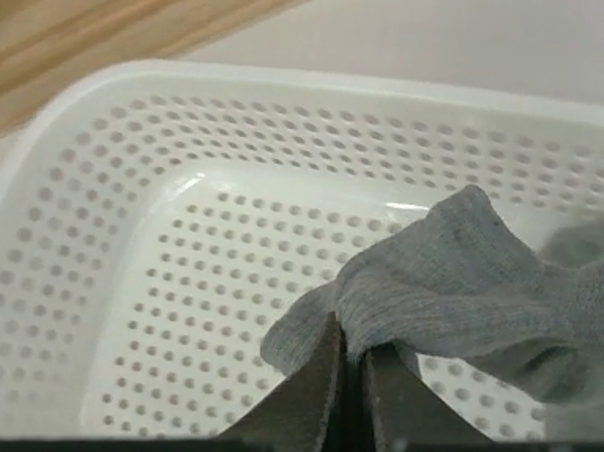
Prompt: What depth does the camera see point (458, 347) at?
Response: It's 13.3 centimeters away.

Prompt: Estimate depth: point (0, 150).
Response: 45.4 centimeters or so.

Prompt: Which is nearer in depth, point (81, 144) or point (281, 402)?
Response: I'd say point (281, 402).

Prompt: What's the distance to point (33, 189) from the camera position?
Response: 32.7 centimeters.

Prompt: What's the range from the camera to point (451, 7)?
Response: The camera is 36.4 centimeters from point (451, 7).

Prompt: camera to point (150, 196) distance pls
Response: Around 37.9 centimeters.

